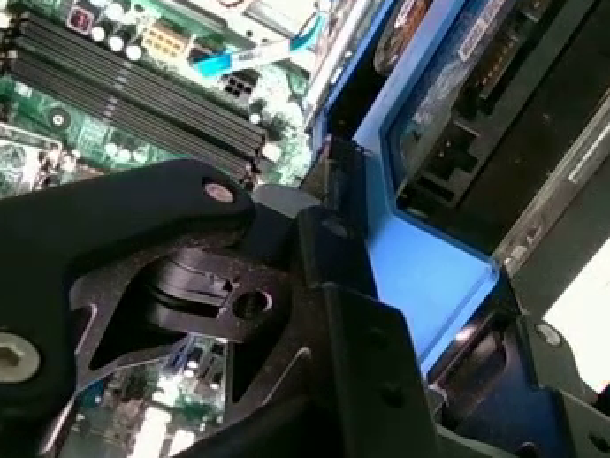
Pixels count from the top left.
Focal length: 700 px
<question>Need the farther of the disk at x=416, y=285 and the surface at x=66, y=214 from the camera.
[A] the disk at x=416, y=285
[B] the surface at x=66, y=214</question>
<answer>[A] the disk at x=416, y=285</answer>
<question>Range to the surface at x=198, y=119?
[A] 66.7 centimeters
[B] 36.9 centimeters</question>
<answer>[B] 36.9 centimeters</answer>
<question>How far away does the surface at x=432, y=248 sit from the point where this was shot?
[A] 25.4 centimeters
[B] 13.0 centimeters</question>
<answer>[B] 13.0 centimeters</answer>
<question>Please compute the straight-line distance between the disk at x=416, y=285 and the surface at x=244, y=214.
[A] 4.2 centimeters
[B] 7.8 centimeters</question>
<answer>[A] 4.2 centimeters</answer>
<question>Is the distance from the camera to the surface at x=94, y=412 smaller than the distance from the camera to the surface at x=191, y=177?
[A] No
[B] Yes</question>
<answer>[A] No</answer>
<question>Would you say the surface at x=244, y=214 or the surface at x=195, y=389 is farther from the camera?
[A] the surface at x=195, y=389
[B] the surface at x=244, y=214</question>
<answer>[A] the surface at x=195, y=389</answer>
